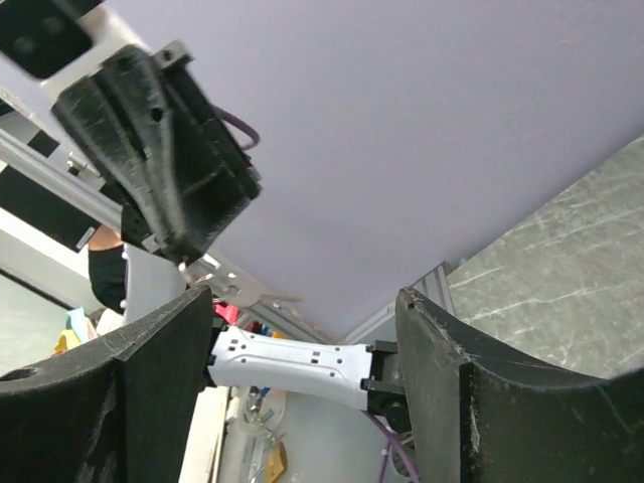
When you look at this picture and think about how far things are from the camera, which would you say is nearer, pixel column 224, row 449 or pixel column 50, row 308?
Pixel column 224, row 449

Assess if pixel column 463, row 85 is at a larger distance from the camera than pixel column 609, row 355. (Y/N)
Y

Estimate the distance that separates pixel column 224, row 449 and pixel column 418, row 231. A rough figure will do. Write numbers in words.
Seventy-one centimetres

